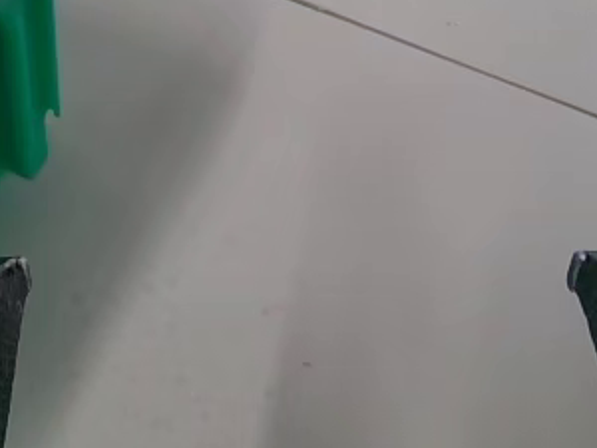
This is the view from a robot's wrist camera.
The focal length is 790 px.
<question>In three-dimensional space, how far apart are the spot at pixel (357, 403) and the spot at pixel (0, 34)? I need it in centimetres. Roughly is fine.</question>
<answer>Best guess: 12 centimetres.</answer>
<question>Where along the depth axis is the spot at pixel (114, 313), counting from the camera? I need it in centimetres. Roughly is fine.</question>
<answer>About 19 centimetres.</answer>
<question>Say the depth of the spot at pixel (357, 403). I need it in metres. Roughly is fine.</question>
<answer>Looks like 0.20 metres.</answer>
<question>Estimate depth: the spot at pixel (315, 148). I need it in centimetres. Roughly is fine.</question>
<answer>Roughly 24 centimetres.</answer>
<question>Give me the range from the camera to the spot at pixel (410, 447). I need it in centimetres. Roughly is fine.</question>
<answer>19 centimetres, roughly.</answer>
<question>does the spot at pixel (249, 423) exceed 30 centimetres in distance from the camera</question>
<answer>no</answer>
